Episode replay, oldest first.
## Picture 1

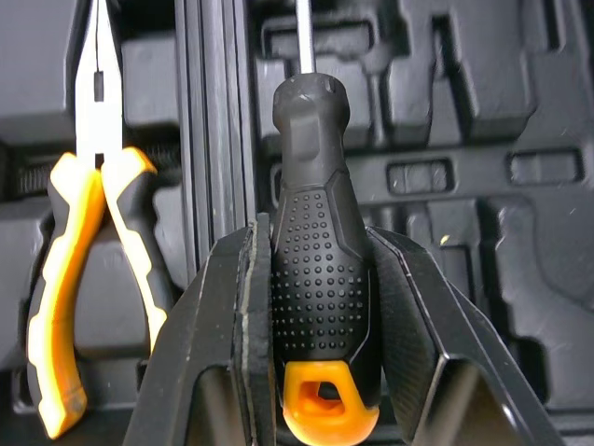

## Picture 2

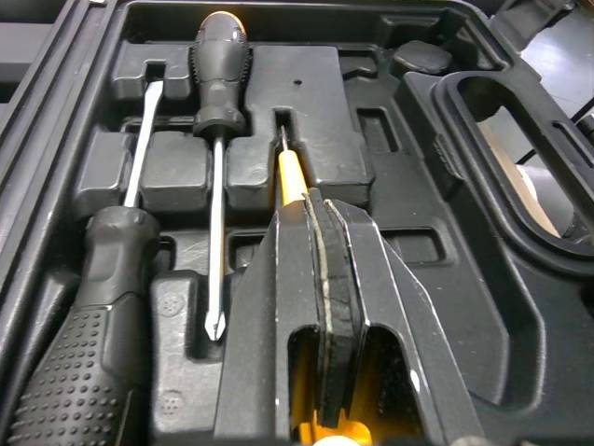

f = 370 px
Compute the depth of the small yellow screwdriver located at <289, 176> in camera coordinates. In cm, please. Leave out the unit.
12.4
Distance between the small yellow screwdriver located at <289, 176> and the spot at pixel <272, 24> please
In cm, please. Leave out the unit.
11.4
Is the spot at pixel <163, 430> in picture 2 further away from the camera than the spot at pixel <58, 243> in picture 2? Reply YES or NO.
NO.
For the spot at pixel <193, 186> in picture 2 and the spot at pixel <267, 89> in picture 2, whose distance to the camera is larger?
spot at pixel <267, 89> in picture 2
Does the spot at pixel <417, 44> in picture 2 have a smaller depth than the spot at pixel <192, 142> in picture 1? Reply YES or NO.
NO.
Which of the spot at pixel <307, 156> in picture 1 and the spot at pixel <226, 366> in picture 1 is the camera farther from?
spot at pixel <307, 156> in picture 1
